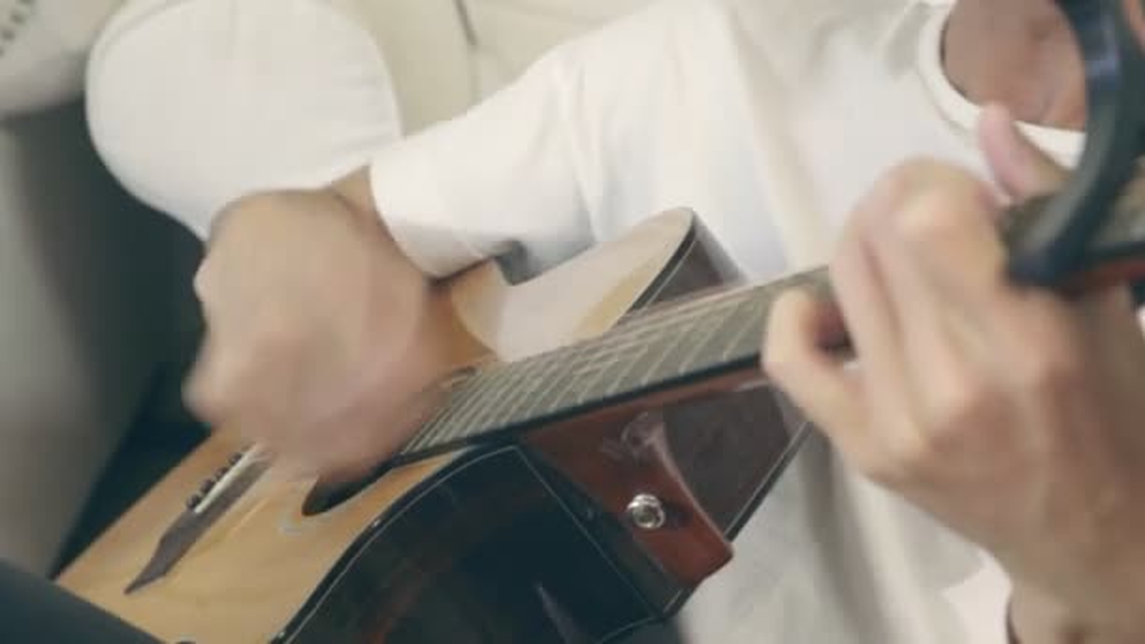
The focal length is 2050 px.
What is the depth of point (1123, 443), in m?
0.86
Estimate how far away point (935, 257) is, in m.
0.83
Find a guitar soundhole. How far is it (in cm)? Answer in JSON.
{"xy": [338, 492], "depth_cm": 129.1}
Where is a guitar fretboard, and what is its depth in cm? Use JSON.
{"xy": [609, 368], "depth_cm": 105.2}
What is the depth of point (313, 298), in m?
1.34
